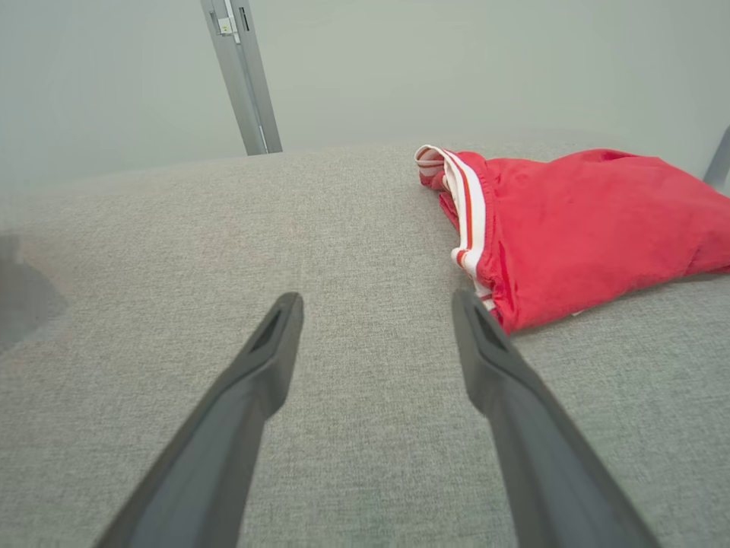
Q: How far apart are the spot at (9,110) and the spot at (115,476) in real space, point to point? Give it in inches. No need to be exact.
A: My estimate is 34 in.
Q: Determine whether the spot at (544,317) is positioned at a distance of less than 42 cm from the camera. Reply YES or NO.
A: YES.
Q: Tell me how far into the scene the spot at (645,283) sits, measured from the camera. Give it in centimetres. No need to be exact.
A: Looks like 21 cm.
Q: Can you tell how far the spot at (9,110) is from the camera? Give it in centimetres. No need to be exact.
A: Roughly 69 cm from the viewpoint.
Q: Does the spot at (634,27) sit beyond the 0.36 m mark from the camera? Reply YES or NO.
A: YES.
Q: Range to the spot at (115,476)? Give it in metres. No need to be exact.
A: Around 0.17 m.
